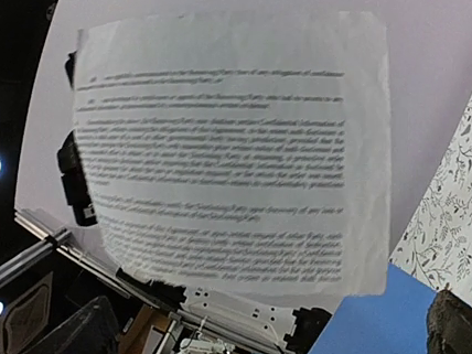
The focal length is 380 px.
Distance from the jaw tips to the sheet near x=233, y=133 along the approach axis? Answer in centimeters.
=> 10.7 cm
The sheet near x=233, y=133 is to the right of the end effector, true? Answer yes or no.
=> no
